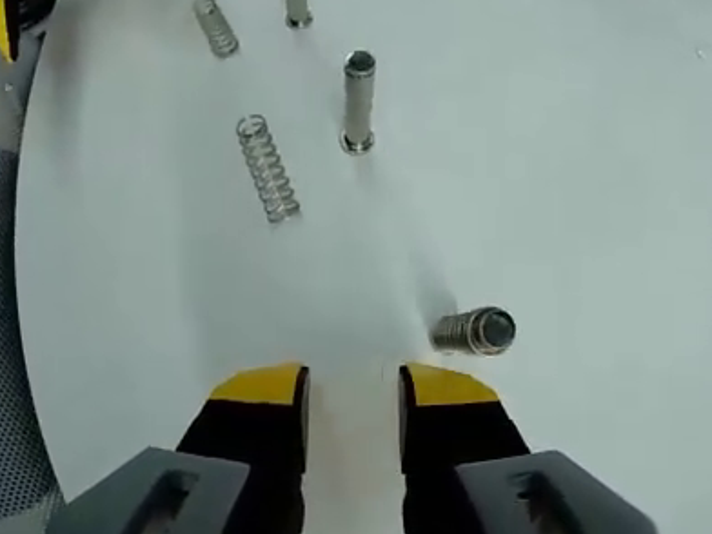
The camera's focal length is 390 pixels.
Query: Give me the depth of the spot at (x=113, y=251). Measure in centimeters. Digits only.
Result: 16.4
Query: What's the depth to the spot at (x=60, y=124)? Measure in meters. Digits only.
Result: 0.180
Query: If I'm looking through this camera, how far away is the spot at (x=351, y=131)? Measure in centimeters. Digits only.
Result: 16.6
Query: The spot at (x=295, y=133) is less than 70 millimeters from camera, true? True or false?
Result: False
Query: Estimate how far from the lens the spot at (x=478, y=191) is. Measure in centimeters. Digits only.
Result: 17.5
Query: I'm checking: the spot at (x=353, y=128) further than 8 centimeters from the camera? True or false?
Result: True
